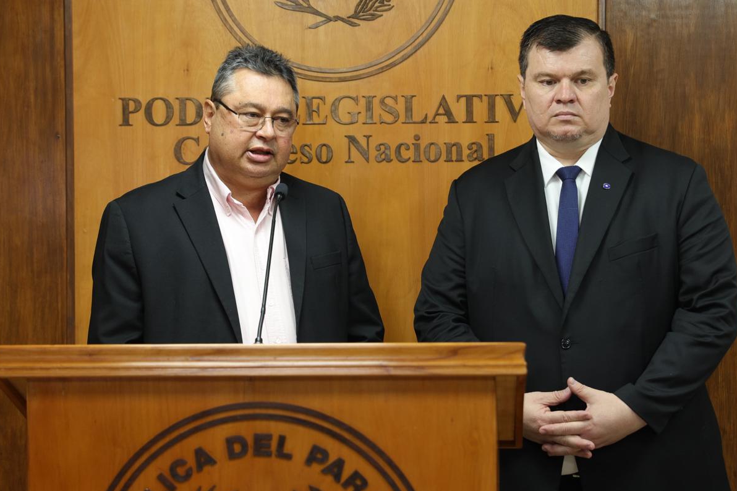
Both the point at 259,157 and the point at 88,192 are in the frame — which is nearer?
the point at 259,157

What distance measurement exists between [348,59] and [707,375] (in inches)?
63.4

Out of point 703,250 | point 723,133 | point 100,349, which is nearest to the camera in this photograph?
point 100,349

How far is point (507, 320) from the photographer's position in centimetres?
243

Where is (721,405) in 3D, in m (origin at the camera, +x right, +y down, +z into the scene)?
(1.24, 0.56, 3.08)

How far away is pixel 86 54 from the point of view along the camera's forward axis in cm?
313

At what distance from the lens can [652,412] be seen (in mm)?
2221

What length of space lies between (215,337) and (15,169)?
1.18 meters

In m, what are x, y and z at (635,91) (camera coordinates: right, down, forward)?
(0.94, -0.54, 3.08)

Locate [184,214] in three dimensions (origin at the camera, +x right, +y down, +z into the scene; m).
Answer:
(-0.54, -0.09, 2.57)

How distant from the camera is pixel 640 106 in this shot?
121 inches

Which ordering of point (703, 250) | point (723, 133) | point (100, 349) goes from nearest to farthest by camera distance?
point (100, 349) < point (703, 250) < point (723, 133)

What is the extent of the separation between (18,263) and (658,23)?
2416 mm

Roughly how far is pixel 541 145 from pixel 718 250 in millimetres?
566

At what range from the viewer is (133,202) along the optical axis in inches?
102

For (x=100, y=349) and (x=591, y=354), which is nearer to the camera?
(x=100, y=349)

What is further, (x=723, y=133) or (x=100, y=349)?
(x=723, y=133)

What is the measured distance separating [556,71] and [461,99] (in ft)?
2.30

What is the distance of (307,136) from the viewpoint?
10.3 ft

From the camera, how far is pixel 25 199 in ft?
10.3

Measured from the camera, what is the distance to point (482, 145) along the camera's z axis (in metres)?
3.12

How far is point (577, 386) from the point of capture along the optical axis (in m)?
2.22

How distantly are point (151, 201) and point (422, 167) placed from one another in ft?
3.29
